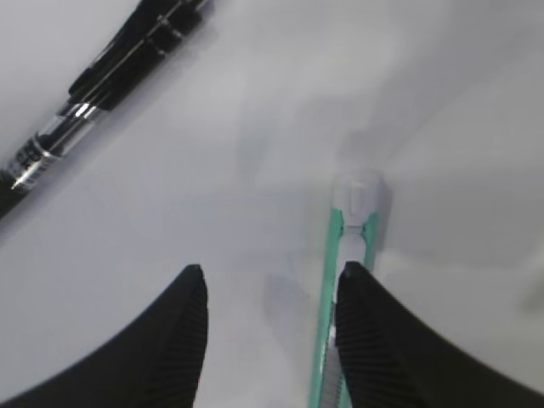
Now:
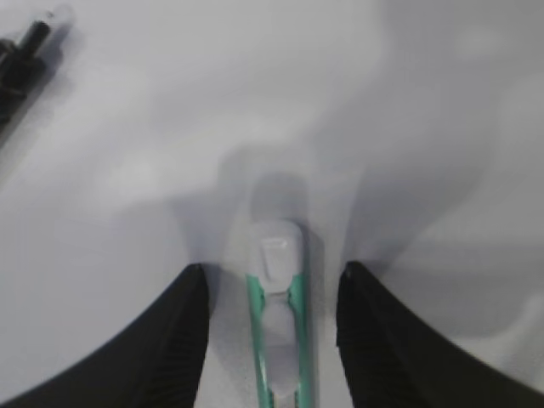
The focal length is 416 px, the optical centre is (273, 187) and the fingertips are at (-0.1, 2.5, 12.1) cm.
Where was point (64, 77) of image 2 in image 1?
[212, 27]
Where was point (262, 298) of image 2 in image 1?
[341, 228]
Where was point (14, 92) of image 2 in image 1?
[176, 33]
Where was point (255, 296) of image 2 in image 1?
[336, 226]
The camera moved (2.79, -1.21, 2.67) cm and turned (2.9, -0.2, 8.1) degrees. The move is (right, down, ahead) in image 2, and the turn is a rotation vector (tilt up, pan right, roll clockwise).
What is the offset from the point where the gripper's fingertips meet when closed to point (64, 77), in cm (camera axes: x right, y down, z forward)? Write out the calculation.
Match in image 1: (212, 27)
Lens distortion: small
With the camera's turn undone = (212, 27) rotated by (-2.9, 0.2, -8.1) degrees = (194, 61)
Disparity in x = 194 − 64 = 130 px
Pixels from centre = 194 − 273 = -79 px
Depth = (focal length × move right − pixels from centre × move ahead) ÷ disparity = (416 × 2.79 − (-79) × 2.67) ÷ 130 = (1160.64 − (-210.93)) ÷ 130 = 1371.57 ÷ 130 = 10.6 cm
Right of the camera = (x − centre x) × depth ÷ focal length = (64 − 273) × 10.6 ÷ 416 = -5.3 cm
Down from the camera = (y − centre y) × depth ÷ focal length = (77 − 187) × 10.6 ÷ 416 = -2.8 cm
From the fingertips = (right, down, depth) − fingertips = (-5.3, -2.8, 10.6) − (-0.1, 2.5, 12.1) = (-5.2, -5.3, -1.5) cm
Is that point where the fingertips would close? no
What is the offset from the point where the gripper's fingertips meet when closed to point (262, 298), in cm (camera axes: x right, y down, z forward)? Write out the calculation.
Match in image 1: (341, 228)
Lens distortion: small
With the camera's turn undone = (341, 228) rotated by (-2.9, 0.2, -8.1) degrees = (350, 239)
Disparity in x = 350 − 262 = 88 px
Pixels from centre = 350 − 273 = 77 px
Depth = (focal length × move right − pixels from centre × move ahead) ÷ disparity = (416 × 2.79 − 77 × 2.67) ÷ 88 = (1160.64 − 205.59) ÷ 88 = 955.05 ÷ 88 = 10.9 cm
Right of the camera = (x − centre x) × depth ÷ focal length = (262 − 273) × 10.9 ÷ 416 = -0.3 cm
Down from the camera = (y − centre y) × depth ÷ focal length = (298 − 187) × 10.9 ÷ 416 = 2.9 cm
From the fingertips = (right, down, depth) − fingertips = (-0.3, 2.9, 10.9) − (-0.1, 2.5, 12.1) = (-0.2, 0.4, -1.2) cm
Is that point where the fingertips would close? yes
